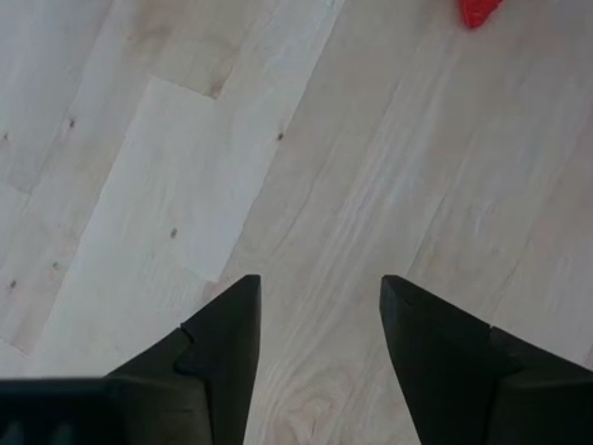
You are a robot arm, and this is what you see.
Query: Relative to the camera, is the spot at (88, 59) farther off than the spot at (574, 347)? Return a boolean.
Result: true
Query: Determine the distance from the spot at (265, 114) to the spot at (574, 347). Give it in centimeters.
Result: 20.1 centimetres
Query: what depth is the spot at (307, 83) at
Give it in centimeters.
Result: 23.2 centimetres
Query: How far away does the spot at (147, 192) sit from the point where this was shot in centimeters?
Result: 24.5 centimetres
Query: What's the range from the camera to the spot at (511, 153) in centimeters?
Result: 21.1 centimetres
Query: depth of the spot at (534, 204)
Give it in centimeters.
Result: 20.8 centimetres
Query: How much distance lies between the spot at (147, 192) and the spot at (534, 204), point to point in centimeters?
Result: 21.4 centimetres
